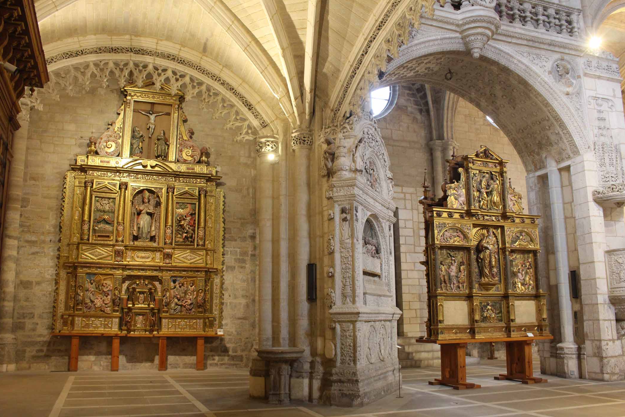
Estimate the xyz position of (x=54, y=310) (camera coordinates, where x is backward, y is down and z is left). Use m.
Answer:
(-11.10, 2.07, 5.26)

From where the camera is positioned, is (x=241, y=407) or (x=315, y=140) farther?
(x=315, y=140)

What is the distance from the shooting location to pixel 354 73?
28.0 feet

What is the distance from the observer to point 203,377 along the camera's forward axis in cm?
1052

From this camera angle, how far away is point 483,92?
41.3 feet

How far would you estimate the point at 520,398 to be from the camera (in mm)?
8420

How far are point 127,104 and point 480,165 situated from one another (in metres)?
7.82

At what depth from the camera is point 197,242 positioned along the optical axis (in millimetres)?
12196

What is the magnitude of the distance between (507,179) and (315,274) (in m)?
5.35

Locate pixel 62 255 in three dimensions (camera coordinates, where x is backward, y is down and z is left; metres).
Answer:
(-11.34, 0.99, 5.20)

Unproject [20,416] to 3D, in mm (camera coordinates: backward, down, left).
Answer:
(-6239, 2388, 3348)

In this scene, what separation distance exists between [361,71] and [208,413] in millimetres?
5322

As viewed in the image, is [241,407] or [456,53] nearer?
[241,407]

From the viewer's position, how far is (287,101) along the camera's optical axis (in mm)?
9481

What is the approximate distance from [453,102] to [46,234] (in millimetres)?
11096

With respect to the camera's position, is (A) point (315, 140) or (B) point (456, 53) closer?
(A) point (315, 140)

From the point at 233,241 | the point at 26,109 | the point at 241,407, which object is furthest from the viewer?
the point at 233,241

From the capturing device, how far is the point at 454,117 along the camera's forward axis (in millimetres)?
16459

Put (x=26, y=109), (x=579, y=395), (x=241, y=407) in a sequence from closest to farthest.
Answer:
(x=241, y=407)
(x=579, y=395)
(x=26, y=109)

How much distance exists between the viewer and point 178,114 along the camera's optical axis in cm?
1268

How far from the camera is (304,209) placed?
30.1 feet

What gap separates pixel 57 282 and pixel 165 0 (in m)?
6.02

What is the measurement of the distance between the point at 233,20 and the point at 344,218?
391cm
